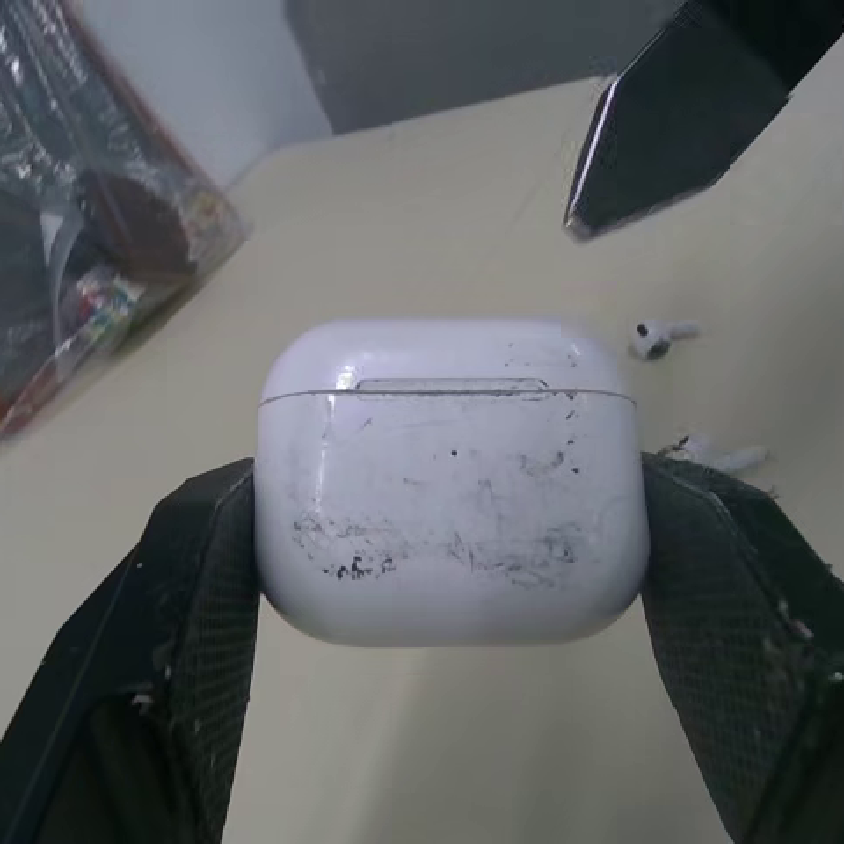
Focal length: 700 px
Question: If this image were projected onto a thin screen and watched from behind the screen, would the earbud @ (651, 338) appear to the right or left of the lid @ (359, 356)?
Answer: left

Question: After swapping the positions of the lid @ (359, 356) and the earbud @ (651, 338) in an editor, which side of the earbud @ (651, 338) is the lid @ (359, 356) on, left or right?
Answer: right

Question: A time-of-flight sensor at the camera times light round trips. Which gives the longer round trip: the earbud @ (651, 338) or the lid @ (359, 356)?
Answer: the earbud

